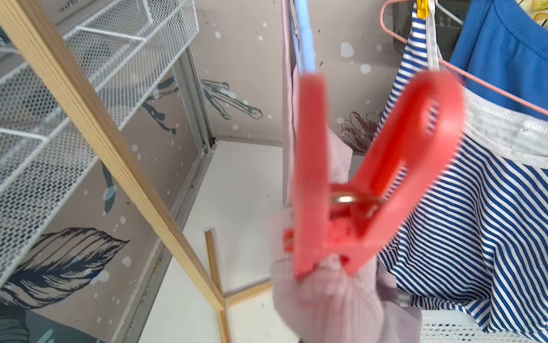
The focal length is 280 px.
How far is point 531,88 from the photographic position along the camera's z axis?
0.298 meters

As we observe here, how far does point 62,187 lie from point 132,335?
1.101ft

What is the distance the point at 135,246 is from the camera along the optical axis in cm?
57.0

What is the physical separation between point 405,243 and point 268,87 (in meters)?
0.445

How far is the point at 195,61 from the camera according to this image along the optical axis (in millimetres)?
659

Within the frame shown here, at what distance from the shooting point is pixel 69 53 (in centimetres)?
17.1

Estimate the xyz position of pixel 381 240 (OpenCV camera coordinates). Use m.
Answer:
(0.031, 0.018, 0.074)

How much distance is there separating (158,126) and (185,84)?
0.114 m

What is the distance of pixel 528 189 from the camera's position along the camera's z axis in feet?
0.880

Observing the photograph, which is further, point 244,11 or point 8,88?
point 244,11

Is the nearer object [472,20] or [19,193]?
[19,193]

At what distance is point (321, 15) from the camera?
21.30 inches

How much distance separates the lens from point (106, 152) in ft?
0.679

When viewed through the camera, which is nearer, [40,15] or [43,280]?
[40,15]

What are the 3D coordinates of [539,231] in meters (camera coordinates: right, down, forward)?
(0.303, 0.064, 0.271)

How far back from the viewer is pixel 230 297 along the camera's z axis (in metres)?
0.494

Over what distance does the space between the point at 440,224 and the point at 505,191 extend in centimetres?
11.1
